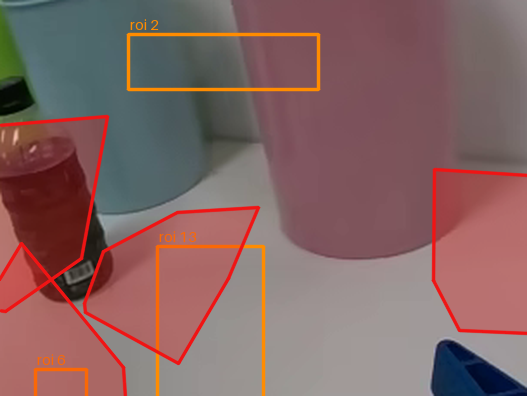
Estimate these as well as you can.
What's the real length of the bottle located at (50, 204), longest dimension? 7.3 inches.
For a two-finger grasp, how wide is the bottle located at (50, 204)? 2.6 inches.
